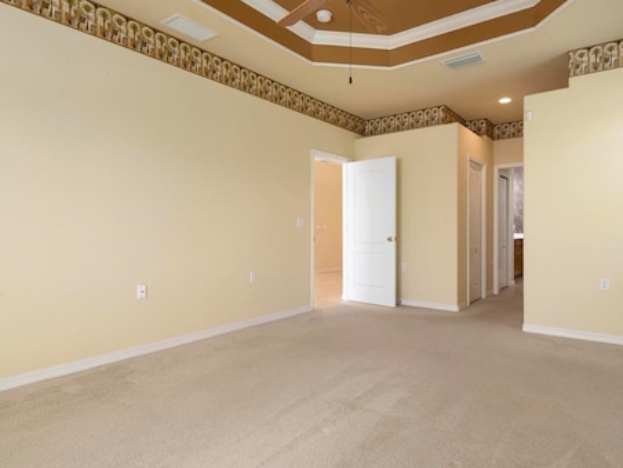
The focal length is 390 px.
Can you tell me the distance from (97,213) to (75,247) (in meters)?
0.30

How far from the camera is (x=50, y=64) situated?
115 inches

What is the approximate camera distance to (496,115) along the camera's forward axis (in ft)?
18.5

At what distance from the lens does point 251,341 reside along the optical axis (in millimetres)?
3712

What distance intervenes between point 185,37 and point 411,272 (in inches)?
151

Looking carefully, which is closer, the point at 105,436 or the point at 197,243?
the point at 105,436

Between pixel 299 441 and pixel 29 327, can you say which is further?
pixel 29 327

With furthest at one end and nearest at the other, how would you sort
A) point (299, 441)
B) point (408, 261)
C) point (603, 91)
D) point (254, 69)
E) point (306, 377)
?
1. point (408, 261)
2. point (254, 69)
3. point (603, 91)
4. point (306, 377)
5. point (299, 441)

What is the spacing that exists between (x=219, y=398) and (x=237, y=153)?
8.29 feet

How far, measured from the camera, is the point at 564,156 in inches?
142

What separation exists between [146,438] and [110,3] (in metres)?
3.07

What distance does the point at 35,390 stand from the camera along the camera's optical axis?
272 cm

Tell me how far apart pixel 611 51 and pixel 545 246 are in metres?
1.88

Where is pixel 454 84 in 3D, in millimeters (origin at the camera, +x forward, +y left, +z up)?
(4469, -1702, 1762)

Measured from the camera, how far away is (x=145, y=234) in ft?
11.3

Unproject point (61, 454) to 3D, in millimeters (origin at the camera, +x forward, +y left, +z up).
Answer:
(1930, 1158, -1030)

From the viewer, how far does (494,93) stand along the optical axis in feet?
15.4

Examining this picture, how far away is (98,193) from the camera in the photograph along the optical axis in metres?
3.16

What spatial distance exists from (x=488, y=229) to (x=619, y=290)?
2.88 meters

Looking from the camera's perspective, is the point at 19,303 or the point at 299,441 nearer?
the point at 299,441

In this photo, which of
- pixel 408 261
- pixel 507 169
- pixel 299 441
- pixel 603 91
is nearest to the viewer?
pixel 299 441

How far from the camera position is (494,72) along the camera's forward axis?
4070 mm

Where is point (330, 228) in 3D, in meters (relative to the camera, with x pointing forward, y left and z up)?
(9.42, -0.49, 0.14)
